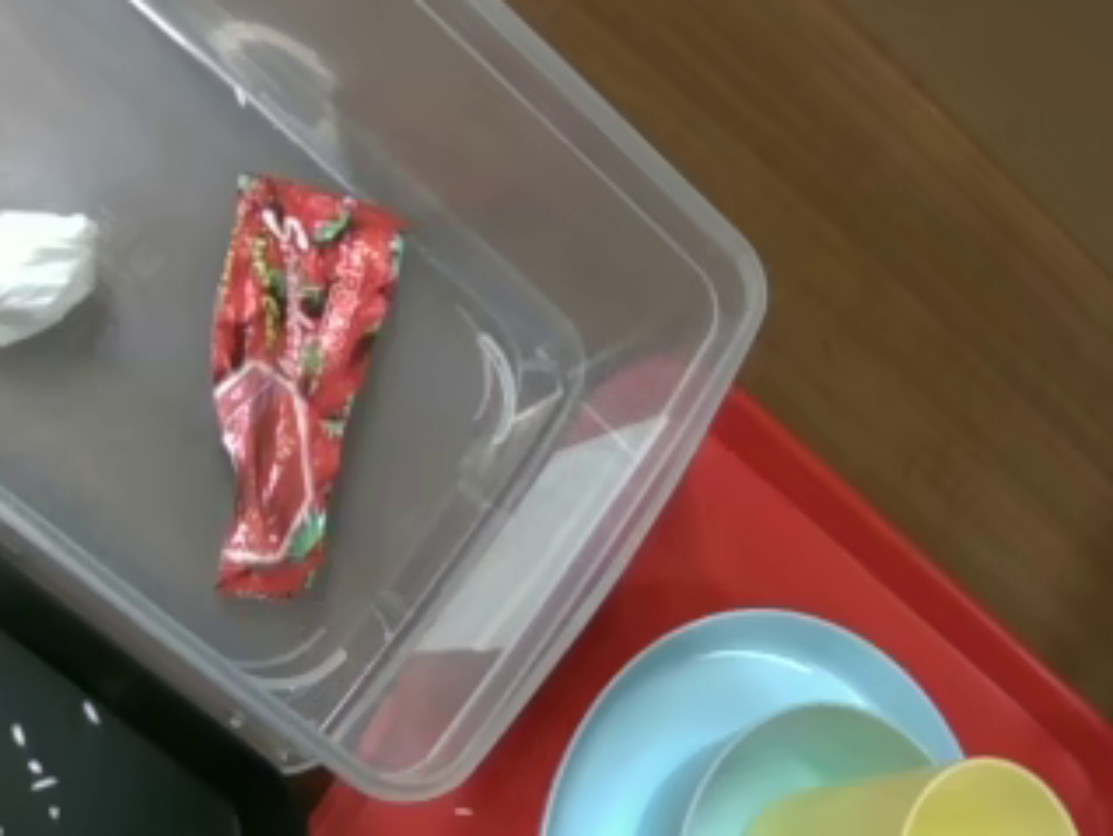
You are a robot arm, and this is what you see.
[INFO] width of the red wrapper at <309, 271> (inches): 1.7
